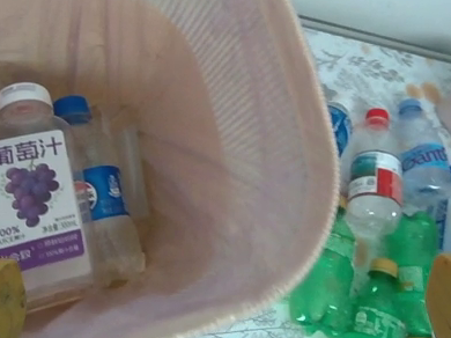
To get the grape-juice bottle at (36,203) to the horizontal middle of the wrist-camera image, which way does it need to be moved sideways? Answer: Right
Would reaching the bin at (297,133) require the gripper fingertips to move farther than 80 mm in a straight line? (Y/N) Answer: Y
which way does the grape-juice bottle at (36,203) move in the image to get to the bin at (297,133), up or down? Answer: Up
